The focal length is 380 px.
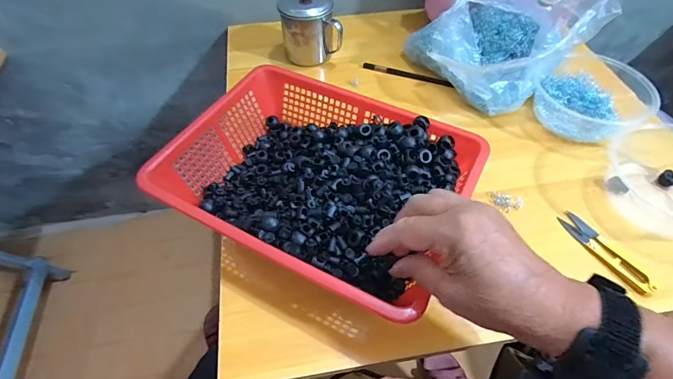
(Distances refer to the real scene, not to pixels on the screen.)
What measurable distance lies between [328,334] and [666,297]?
328 mm

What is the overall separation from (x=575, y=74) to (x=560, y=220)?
0.241 m

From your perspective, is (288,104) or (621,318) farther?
(288,104)

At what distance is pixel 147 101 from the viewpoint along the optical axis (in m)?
0.783

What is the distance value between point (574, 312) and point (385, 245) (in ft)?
0.415

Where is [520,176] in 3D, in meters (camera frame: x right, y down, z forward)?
(0.226, -0.016, 0.461)

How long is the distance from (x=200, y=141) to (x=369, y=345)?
0.921ft

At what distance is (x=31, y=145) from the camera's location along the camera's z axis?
2.721 feet

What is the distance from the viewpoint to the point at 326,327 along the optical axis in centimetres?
35.3

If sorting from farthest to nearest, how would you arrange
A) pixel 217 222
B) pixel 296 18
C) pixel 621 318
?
pixel 296 18 → pixel 217 222 → pixel 621 318

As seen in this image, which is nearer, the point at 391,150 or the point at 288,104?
the point at 391,150

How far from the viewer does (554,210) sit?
43.1cm

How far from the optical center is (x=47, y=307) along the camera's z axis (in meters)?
0.871

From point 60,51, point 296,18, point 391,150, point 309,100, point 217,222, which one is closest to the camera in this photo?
point 217,222

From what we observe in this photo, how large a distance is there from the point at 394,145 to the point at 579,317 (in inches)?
9.03

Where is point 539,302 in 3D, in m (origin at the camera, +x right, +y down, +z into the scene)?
(0.121, 0.067, 0.224)

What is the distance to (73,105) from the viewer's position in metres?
0.752

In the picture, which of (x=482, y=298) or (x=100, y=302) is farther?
(x=100, y=302)

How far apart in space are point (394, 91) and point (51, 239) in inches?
39.38

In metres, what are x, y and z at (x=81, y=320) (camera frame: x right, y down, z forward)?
(-0.579, 0.297, 0.854)

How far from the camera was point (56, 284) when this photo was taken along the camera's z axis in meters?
0.917

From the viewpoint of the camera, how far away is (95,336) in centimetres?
82.9

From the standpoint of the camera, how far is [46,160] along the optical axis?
86.7 centimetres
